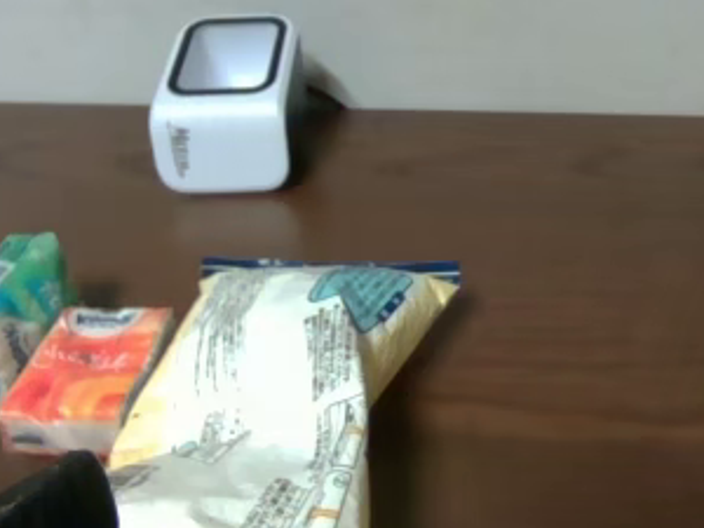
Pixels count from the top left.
[request] Estimate the camera's range to point (228, 102). Roughly is fine.
[reply] 50 cm.
[request] distance camera point (59, 254)
Roughly is fine.
[reply] 40 cm.
[request] Find the depth of point (259, 313). Roughly is fine.
[reply] 32 cm.
[request] How much extra depth does point (329, 163) have over point (141, 346)? Roughly is fine.
[reply] 20 cm.
[request] Quick check: how far is point (482, 95) from point (59, 254)? Roughly is fine.
[reply] 34 cm.
